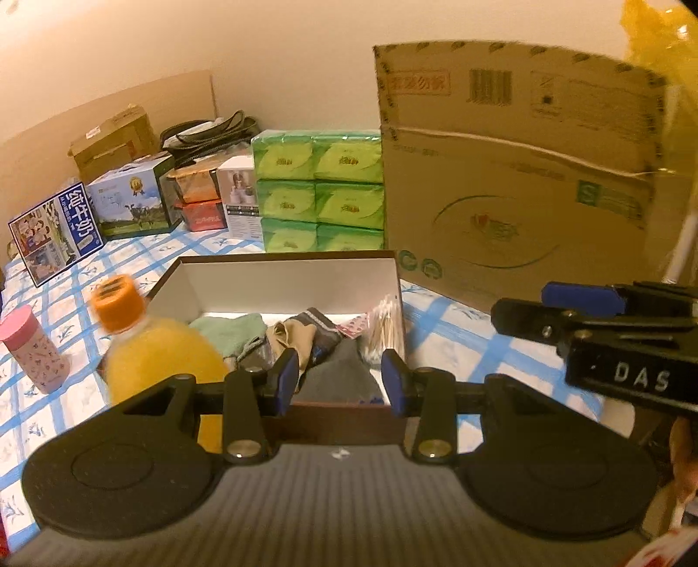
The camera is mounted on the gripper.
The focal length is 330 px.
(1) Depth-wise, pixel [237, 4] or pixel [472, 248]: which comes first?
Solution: Pixel [472, 248]
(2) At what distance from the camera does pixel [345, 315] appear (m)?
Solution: Roughly 0.505 m
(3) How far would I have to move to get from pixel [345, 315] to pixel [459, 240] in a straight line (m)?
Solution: Roughly 0.207 m
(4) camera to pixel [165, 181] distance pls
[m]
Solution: Roughly 0.778 m
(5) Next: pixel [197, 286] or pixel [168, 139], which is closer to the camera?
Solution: Pixel [197, 286]
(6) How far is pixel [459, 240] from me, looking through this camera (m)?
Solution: Roughly 0.456 m
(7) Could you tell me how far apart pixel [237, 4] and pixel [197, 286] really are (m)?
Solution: Roughly 1.538 m
